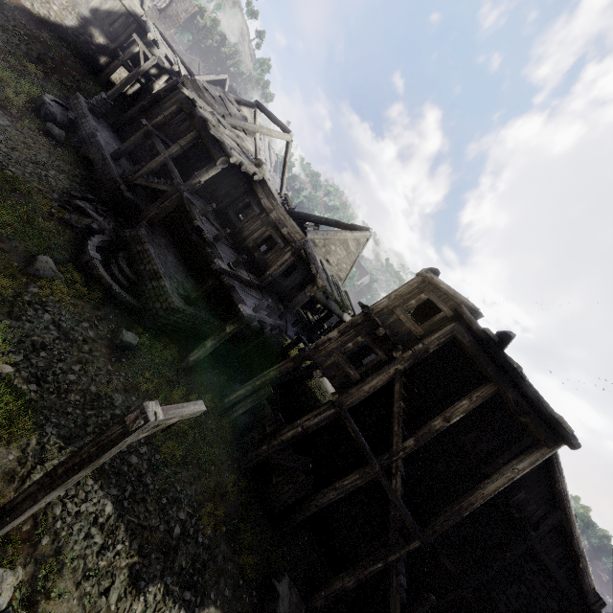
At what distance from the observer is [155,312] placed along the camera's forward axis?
11.5 meters

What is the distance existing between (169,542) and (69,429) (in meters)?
3.80

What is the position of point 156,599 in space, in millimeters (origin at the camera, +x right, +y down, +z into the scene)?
(-3366, 6571, 6883)

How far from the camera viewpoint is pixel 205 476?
971 centimetres

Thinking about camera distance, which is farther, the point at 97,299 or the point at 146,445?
the point at 97,299

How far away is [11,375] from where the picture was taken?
7363mm

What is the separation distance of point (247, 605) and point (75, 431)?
6.59 m

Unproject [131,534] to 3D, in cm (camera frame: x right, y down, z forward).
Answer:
(-415, 542, 727)

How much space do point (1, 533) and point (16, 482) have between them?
7.84 ft

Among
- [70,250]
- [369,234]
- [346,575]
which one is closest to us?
[346,575]

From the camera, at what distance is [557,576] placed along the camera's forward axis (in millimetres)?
10297

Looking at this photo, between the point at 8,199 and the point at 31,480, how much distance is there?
31.1 ft

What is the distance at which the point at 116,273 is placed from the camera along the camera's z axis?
1203cm

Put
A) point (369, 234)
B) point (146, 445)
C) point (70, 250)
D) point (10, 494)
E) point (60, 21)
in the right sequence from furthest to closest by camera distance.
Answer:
point (60, 21), point (369, 234), point (70, 250), point (146, 445), point (10, 494)

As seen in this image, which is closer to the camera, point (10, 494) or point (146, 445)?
point (10, 494)

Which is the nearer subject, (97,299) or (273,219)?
(97,299)

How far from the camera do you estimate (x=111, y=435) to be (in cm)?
415

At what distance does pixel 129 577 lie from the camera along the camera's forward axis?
22.2 ft

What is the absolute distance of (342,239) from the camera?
1653cm

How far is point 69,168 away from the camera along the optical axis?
1445cm

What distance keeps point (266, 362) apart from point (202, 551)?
945 cm

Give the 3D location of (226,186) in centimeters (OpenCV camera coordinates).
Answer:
(-421, -633, 1614)

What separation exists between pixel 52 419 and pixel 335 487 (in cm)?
850
